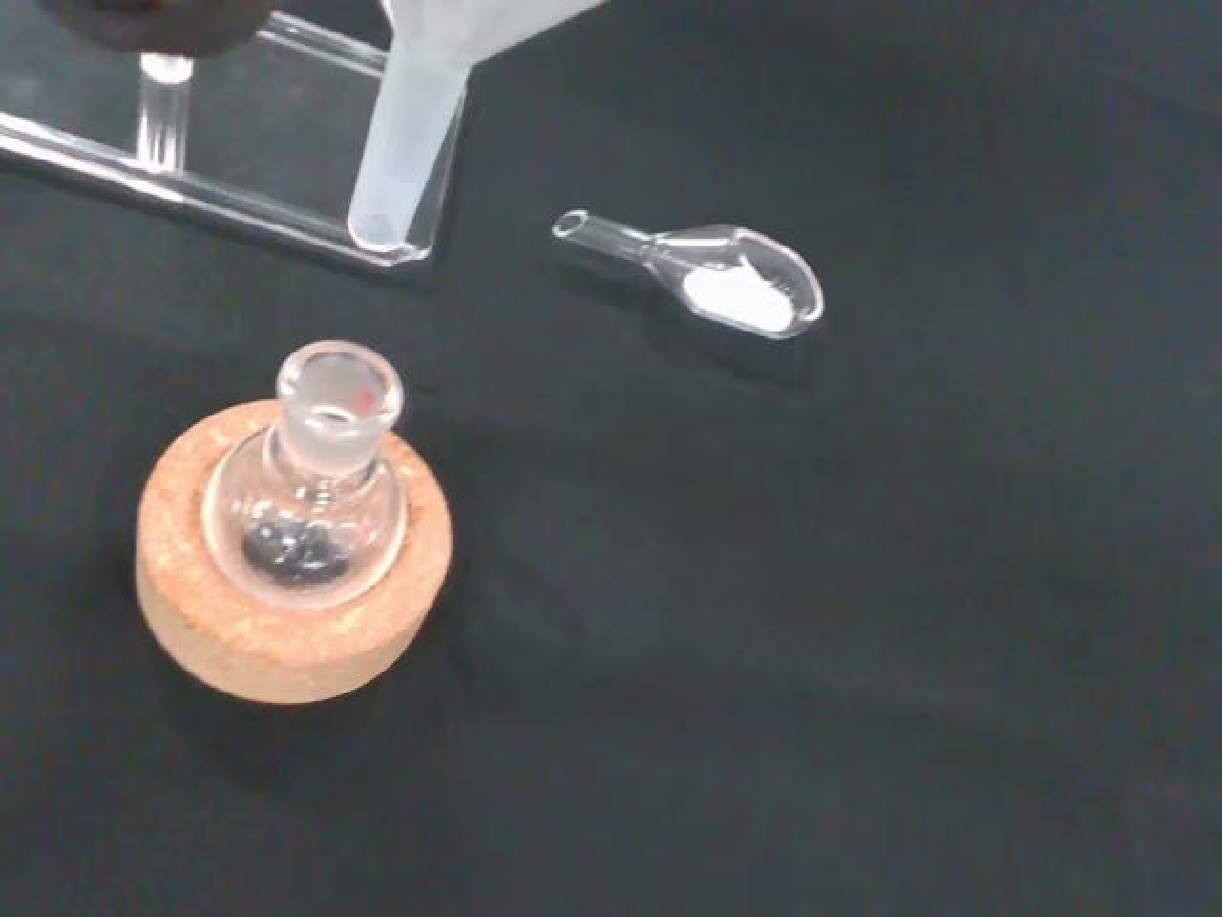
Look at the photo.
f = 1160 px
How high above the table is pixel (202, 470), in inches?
1.2 inches
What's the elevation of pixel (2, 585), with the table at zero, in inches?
0.0 inches
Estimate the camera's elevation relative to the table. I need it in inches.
12.0 inches
